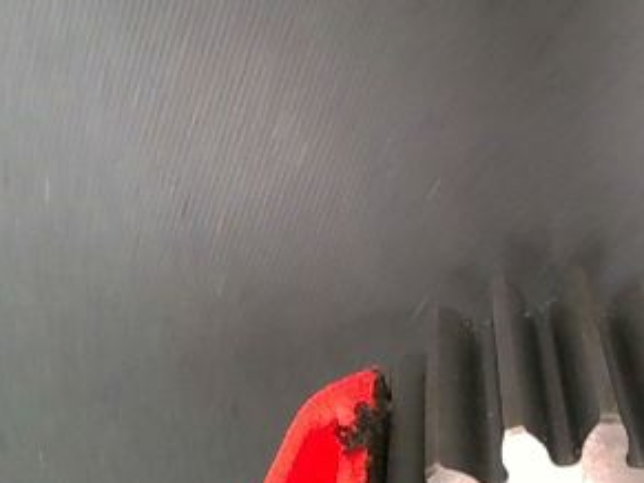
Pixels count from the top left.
[INFO] camera proximity the spot at column 253, row 315 vs the spot at column 576, row 304: The spot at column 576, row 304.
[INFO] d(the spot at column 558, row 422, the spot at column 253, row 315): 5.6 cm.
[INFO] camera range to the spot at column 406, row 136: 11.3 cm.
[INFO] the spot at column 156, row 404 depth beyond the spot at column 558, row 422: 5.3 cm.
[INFO] the spot at column 242, row 209 range from camera: 11.9 cm.
[INFO] the spot at column 164, row 331 camera distance: 12.8 cm.
